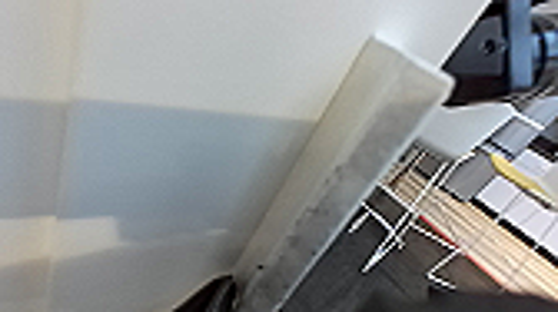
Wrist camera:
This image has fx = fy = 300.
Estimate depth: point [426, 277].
1.96 metres
